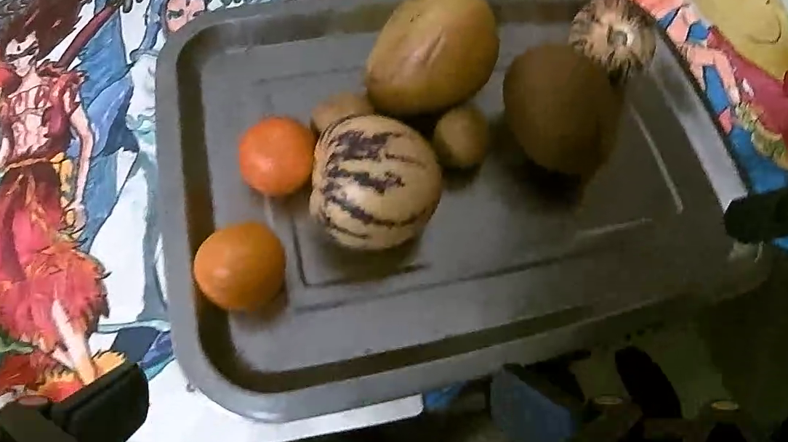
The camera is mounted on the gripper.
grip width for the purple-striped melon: 5 centimeters.
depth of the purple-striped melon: 19 centimeters.
